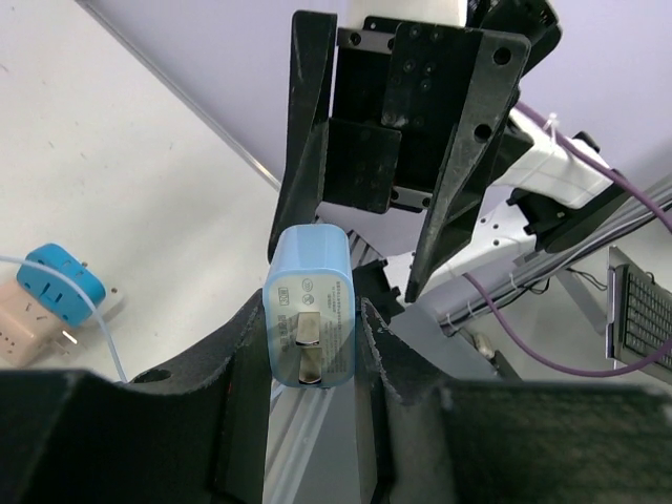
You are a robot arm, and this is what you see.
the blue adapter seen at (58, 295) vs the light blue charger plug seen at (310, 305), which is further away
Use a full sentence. Out of the blue adapter seen at (58, 295) and the light blue charger plug seen at (310, 305), the one further from the camera is the blue adapter.
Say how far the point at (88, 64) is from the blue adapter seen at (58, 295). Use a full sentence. The real-world distance between the point at (88, 64) and the blue adapter seen at (58, 295) is approximately 483 mm.
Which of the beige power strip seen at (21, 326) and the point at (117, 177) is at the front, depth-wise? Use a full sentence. In this photo, of the beige power strip seen at (21, 326) and the point at (117, 177), the one closer to the camera is the beige power strip seen at (21, 326).
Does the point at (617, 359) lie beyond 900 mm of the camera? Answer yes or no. No.
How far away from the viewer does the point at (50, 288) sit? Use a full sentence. In camera coordinates, the point at (50, 288) has a depth of 336 mm.
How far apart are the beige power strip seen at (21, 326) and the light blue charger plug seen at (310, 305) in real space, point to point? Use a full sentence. The distance of the beige power strip seen at (21, 326) from the light blue charger plug seen at (310, 305) is about 332 mm.
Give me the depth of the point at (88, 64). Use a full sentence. Measured from the camera, the point at (88, 64) is 645 mm away.
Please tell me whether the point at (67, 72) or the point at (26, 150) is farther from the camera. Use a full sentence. Of the point at (67, 72) and the point at (26, 150), the one farther from the camera is the point at (67, 72).
